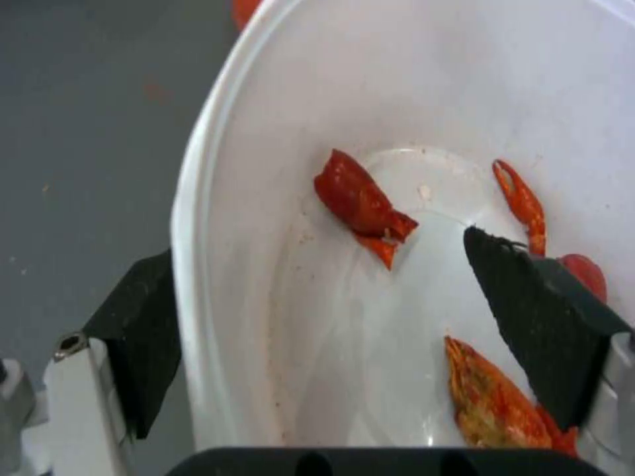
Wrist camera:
camera-to-crayfish shells seen at (363, 203) distance (cm)	16.9
point (49, 75) distance from lens (cm)	19.7
the crayfish shells seen at (363, 203)–point (517, 426) distance (cm)	10.2
farther from lens, point (252, 121) or point (571, 223)	point (571, 223)
direct distance point (419, 186)–point (49, 75) (cm)	23.4
measured depth of point (517, 426) (cm)	13.8
